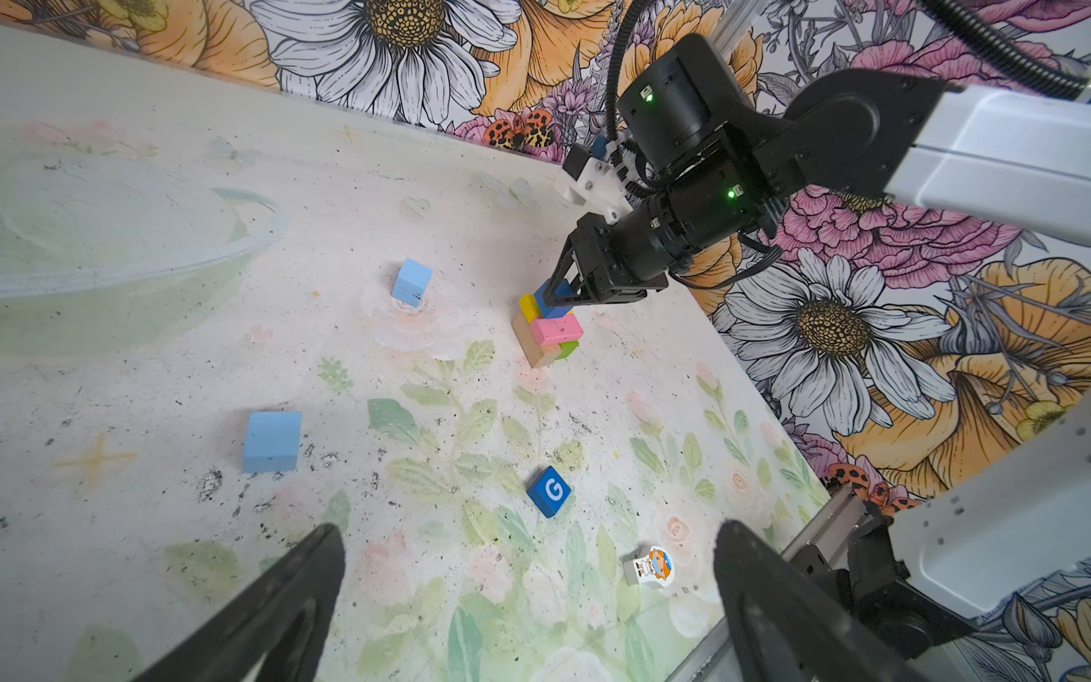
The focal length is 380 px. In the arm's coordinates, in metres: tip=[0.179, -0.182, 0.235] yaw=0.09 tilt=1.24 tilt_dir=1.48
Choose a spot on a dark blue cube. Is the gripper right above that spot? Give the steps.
Dark blue cube: pixel (551, 491)
Spot straight below the gripper: (360, 643)
Gap right in the picture ≈ 0.135 m
Gap up in the picture ≈ 0.104 m
Picture right, in the arm's axes = (cos(yaw), sin(yaw)) = (cos(0.09), sin(0.09)) = (0.996, 0.090)
Picture up, in the arm's axes = (-sin(yaw), cos(yaw)) = (-0.090, 0.996)
Move = gap right × picture right + gap up × picture up = 0.135 × (0.996, 0.090) + 0.104 × (-0.090, 0.996) = (0.125, 0.116) m
Goal = tip + move = (0.179, -0.182) + (0.125, 0.116) = (0.304, -0.066) m
Distance to move = √(0.125² + 0.116²) = 0.171 m
Lined up (within 0.02 m)? 0.171 ≥ 0.02, so no
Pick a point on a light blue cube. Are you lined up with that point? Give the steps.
Light blue cube: pixel (270, 448)
Spot straight below the gripper: (360, 643)
Gap right in the picture ≈ -0.086 m
Gap up in the picture ≈ 0.090 m
Picture right, in the arm's axes = (cos(yaw), sin(yaw)) = (cos(0.09), sin(0.09)) = (0.996, 0.090)
Picture up, in the arm's axes = (-sin(yaw), cos(yaw)) = (-0.090, 0.996)
Move = gap right × picture right + gap up × picture up = -0.086 × (0.996, 0.090) + 0.090 × (-0.090, 0.996) = (-0.094, 0.082) m
Goal = tip + move = (0.179, -0.182) + (-0.094, 0.082) = (0.085, -0.100) m
Distance to move = √((-0.094)² + 0.082²) = 0.125 m
Lined up (within 0.02 m)? 0.125 ≥ 0.02, so no
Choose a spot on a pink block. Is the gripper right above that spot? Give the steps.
Pink block: pixel (562, 330)
Spot straight below the gripper: (360, 643)
Gap right in the picture ≈ 0.138 m
Gap up in the picture ≈ 0.264 m
Picture right, in the arm's axes = (cos(yaw), sin(yaw)) = (cos(0.09), sin(0.09)) = (0.996, 0.090)
Picture up, in the arm's axes = (-sin(yaw), cos(yaw)) = (-0.090, 0.996)
Move = gap right × picture right + gap up × picture up = 0.138 × (0.996, 0.090) + 0.264 × (-0.090, 0.996) = (0.114, 0.275) m
Goal = tip + move = (0.179, -0.182) + (0.114, 0.275) = (0.293, 0.093) m
Distance to move = √(0.114² + 0.275²) = 0.298 m
Lined up (within 0.02 m)? 0.298 ≥ 0.02, so no
